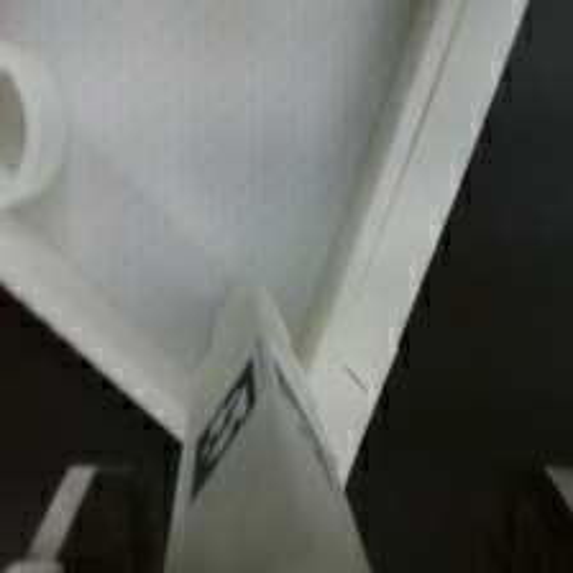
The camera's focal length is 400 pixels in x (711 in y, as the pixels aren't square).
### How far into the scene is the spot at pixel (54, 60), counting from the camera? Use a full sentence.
In camera coordinates, the spot at pixel (54, 60) has a depth of 15.7 centimetres.

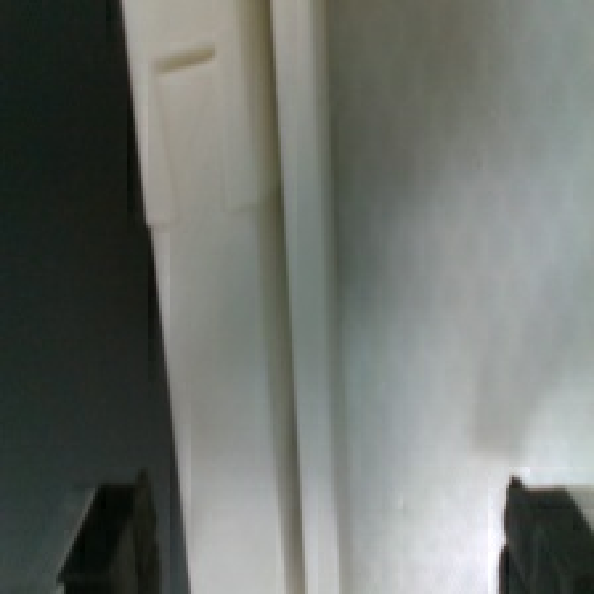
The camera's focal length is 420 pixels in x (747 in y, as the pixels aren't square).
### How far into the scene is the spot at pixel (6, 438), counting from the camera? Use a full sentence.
In camera coordinates, the spot at pixel (6, 438) has a depth of 12.8 centimetres.

